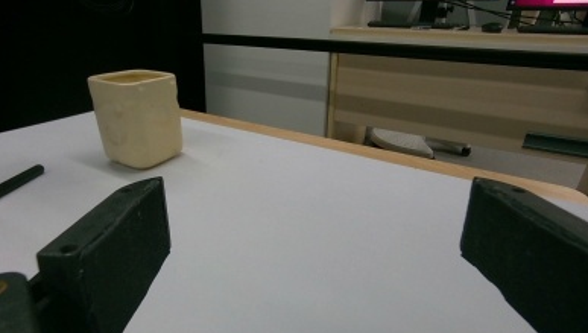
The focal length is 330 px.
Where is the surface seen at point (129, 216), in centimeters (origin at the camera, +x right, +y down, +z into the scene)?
(-3.7, 1.1, 7.4)

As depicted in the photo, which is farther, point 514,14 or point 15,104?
point 514,14

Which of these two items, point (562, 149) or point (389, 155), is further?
point (562, 149)

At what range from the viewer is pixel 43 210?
12.69 inches

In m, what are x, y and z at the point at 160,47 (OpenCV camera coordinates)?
(-0.554, -0.491, 1.351)

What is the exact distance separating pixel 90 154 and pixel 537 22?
6.229 ft

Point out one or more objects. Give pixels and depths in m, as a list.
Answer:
- wooden bench [456, 72]: 1.295 m
- cup [137, 117]: 0.377 m
- pen [2, 190]: 0.343 m

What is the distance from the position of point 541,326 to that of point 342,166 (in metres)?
0.367

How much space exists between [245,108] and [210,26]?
1.462ft

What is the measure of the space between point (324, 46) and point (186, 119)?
71.7 cm

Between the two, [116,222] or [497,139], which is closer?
[116,222]

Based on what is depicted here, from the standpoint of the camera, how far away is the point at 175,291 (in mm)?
232

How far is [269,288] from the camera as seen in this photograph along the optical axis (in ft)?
0.780

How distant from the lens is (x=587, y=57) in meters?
0.842

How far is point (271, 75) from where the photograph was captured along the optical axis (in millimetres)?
1652

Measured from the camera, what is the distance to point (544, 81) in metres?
1.168

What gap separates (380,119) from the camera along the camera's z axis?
60.10 inches

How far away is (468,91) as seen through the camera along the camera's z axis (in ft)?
4.278
